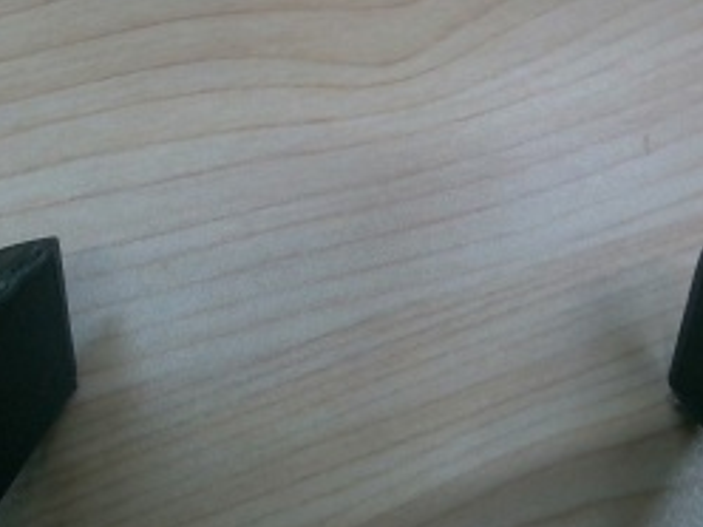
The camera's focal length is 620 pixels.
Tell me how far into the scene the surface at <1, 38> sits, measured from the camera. That's 4.8 in.
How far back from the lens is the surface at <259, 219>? Looks like 4.5 in.
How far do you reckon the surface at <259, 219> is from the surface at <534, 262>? That's roughly 2.1 in.
